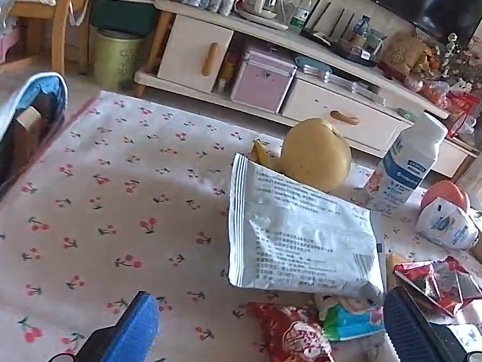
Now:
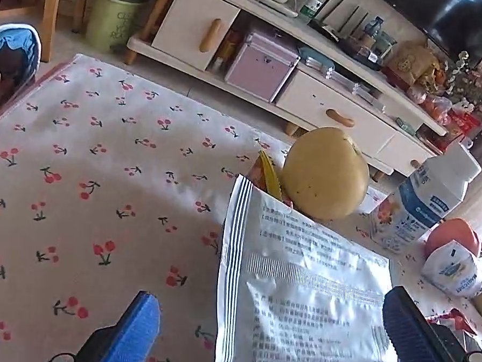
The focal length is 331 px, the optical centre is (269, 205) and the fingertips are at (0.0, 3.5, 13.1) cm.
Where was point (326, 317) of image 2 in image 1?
[312, 244]
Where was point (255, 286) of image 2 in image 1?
[255, 222]
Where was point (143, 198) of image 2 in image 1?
[173, 189]
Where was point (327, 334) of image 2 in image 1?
[314, 256]
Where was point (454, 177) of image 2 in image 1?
[424, 141]
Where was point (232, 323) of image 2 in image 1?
[241, 247]
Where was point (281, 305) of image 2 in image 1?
[275, 235]
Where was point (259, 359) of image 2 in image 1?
[262, 268]
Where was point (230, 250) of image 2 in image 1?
[235, 201]
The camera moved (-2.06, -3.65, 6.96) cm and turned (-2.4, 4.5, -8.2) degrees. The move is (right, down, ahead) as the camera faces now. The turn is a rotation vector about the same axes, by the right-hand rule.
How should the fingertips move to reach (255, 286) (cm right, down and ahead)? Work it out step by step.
Same point in image 1: (255, 222)
Lens distortion: small
Corrected for the turn = (255, 222) rotated by (2.4, -4.5, 8.2) degrees = (228, 204)
Shift in y = 204 − 286 = -82 px
Pixels from centre = 204 − 205 = -1 px
Depth = (focal length × move down − pixels from centre × move ahead) ÷ shift = (331 × (-3.65) − (-1) × 6.96) ÷ (-82) = (-1208.15 − (-6.96)) ÷ (-82) = -1201.19 ÷ (-82) = 14.6 cm
Right of the camera = (x − centre x) × depth ÷ focal length = (255 − 269) × 14.6 ÷ 331 = -0.6 cm
Down from the camera = (y − centre y) × depth ÷ focal length = (286 − 205) × 14.6 ÷ 331 = 3.6 cm
From the fingertips = (right, down, depth) − fingertips = (-0.6, 3.6, 14.6) − (0.0, 3.5, 13.1) = (-0.6, 0.1, 1.5) cm
If I closed now, would that point be between the fingertips? maybe
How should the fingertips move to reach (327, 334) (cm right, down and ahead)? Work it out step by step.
Same point in image 1: (314, 256)
Lens distortion: too large to triangulate
Depth by eye ≈ 15.4 cm
Right of the camera ≈ 2.9 cm
Down from the camera ≈ 6.4 cm
From the fingertips = (right, down, depth) − fingertips = (2.9, 6.4, 15.4) − (0.0, 3.5, 13.1) = (2.9, 2.9, 2.3) cm
If I closed now, would that point be between the fingertips? no
